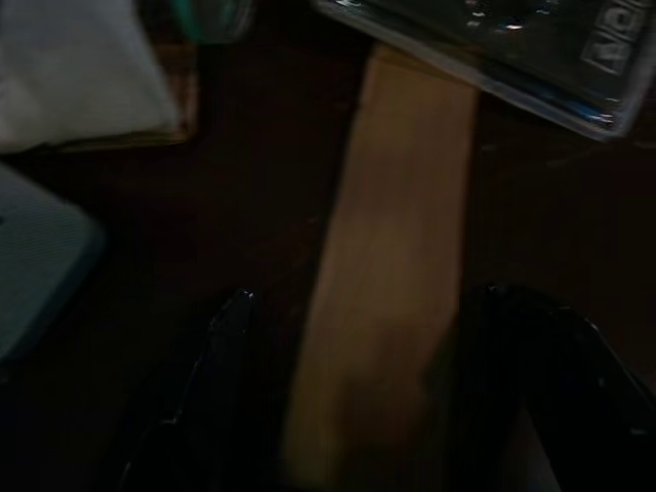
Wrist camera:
A string stretched from the spot at pixel (513, 251) to the spot at pixel (530, 34) would measure 0.063 m.
The spot at pixel (513, 251) sits 0.115 m from the camera.
Between the spot at pixel (420, 38) and the spot at pixel (25, 334), the one that comes first in depth is the spot at pixel (25, 334).
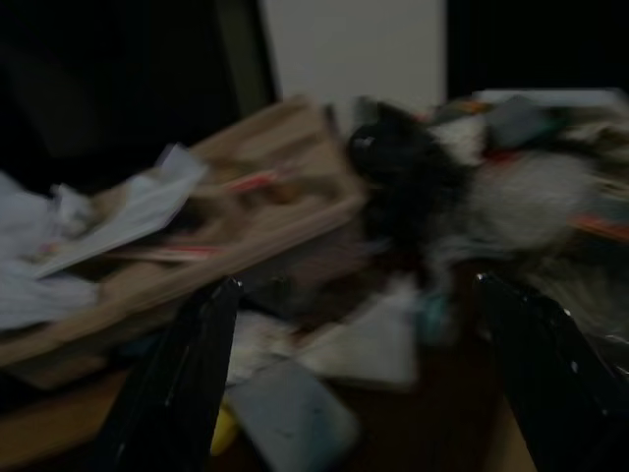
A string stretched from the spot at pixel (390, 337) to the spot at pixel (14, 270) would measure 0.229 m.
The spot at pixel (117, 421) sits 0.061 m from the camera.
Between the spot at pixel (14, 270) and the spot at pixel (541, 190), the one that comes first in depth is the spot at pixel (14, 270).
